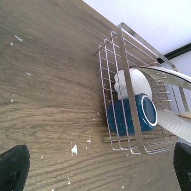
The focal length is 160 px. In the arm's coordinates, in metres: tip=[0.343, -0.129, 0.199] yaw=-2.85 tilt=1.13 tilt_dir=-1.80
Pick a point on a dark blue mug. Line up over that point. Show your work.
Dark blue mug: pixel (129, 115)
Where the gripper would land: (1, 166)
Error right in the picture ≈ 0.193 m
Error up in the picture ≈ 0.100 m
Picture right, in the arm's axes = (cos(yaw), sin(yaw)) = (cos(-2.85), sin(-2.85)) = (-0.958, -0.287)
Picture up, in the arm's axes = (-sin(yaw), cos(yaw)) = (0.287, -0.958)
Move = error right × picture right + error up × picture up = 0.193 × (-0.958, -0.287) + 0.100 × (0.287, -0.958) = (-0.156, -0.151) m
Goal = tip + move = (0.343, -0.129) + (-0.156, -0.151) = (0.187, -0.280) m
Distance to move = √((-0.156)² + (-0.151)²) = 0.217 m
Lined up to begin with (within 0.02 m)? 0.217 ≥ 0.02, so no
